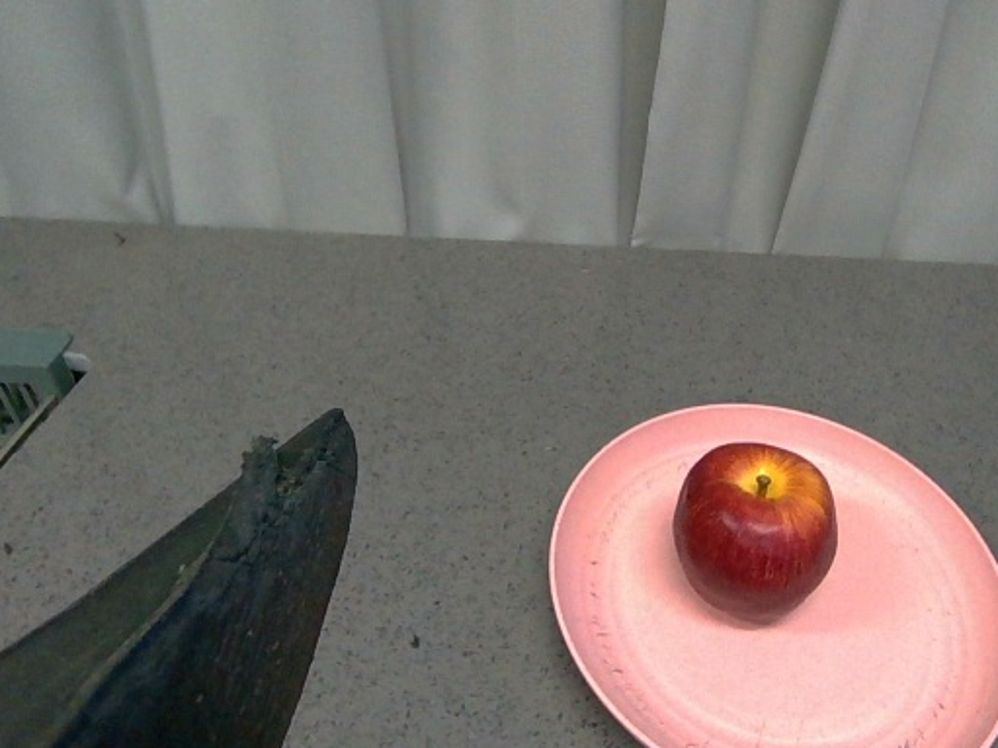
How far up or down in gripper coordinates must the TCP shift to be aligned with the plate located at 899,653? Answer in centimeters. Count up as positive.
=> -27.2
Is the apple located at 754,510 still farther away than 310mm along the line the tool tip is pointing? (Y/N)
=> N
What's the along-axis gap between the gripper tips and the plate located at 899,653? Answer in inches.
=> 6.2
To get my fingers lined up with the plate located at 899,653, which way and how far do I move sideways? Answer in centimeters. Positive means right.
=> 13.5
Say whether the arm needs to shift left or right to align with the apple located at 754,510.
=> right
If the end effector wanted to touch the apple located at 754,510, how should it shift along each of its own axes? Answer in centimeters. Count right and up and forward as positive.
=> (6.0, -19.6, 17.8)
